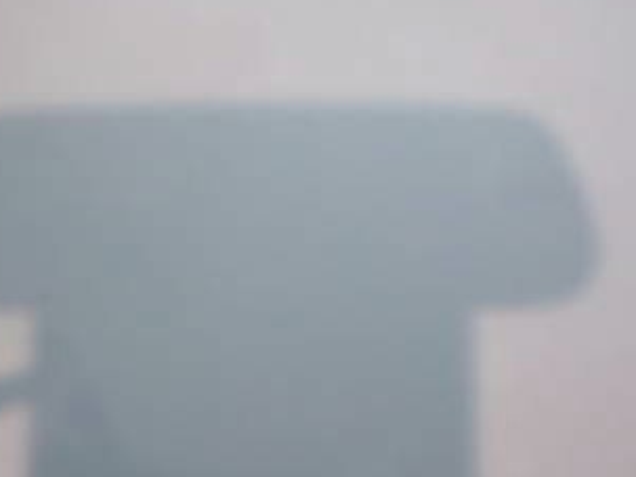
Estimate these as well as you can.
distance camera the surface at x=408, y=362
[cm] Roughly 11.2 cm.
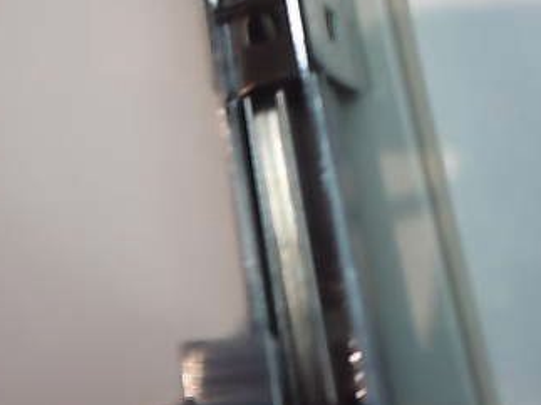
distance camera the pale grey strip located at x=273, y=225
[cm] Roughly 11.0 cm.
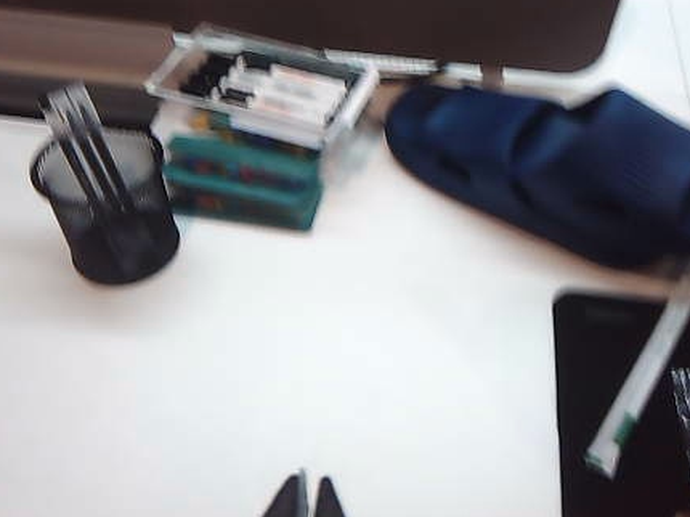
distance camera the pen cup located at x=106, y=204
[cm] Roughly 51.2 cm.
